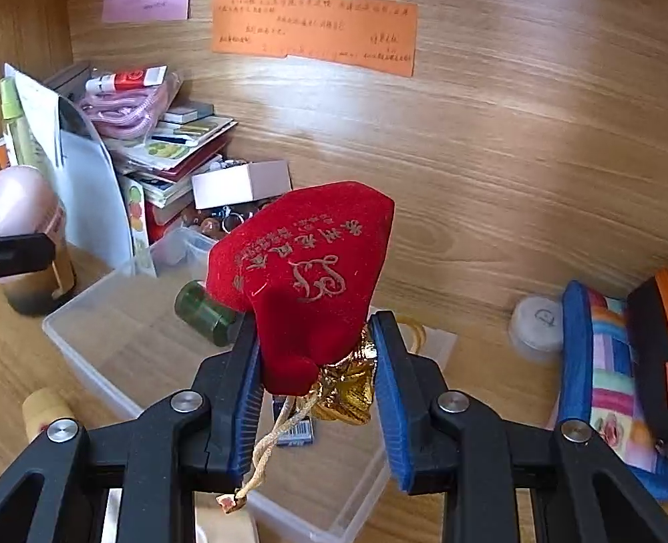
Q1. Say which is more distant from the camera: the surface at x=11, y=262 or the red velvet pouch near x=305, y=280.
A: the red velvet pouch near x=305, y=280 B: the surface at x=11, y=262
A1. B

Q2. What depth would a depth sensor at the camera report for the small white jar near x=539, y=324?
A: 1249 millimeters B: 661 millimeters C: 185 millimeters D: 350 millimeters
A2. D

Q3. How much distance separates the camera from the surface at x=318, y=455?
A: 101 millimeters B: 167 millimeters C: 277 millimeters D: 459 millimeters
A3. C

